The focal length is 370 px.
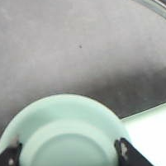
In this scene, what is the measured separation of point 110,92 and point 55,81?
0.193 feet

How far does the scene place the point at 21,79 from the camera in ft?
1.235

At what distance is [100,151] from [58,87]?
281mm

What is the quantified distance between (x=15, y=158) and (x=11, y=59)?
0.278m

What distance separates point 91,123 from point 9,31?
0.287 meters

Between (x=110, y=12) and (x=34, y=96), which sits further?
(x=110, y=12)

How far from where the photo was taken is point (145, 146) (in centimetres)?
29.9

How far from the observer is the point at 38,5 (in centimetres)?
38.8

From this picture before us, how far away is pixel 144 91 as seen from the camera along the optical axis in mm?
397

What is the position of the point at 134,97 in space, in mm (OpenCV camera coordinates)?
(53, 15, 394)

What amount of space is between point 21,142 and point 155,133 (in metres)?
0.205

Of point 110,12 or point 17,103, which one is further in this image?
point 110,12

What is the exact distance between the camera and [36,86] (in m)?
0.379

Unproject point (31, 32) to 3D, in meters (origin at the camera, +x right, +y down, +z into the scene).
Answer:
(-0.054, -0.052, 0.382)

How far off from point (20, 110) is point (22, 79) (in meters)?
0.032

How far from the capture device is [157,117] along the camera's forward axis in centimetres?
30.5

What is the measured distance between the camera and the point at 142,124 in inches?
11.89

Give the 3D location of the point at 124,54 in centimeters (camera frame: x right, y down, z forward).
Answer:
(4.4, -3.1, 40.0)

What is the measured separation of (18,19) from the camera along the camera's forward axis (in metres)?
0.381

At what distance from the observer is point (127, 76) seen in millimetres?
397
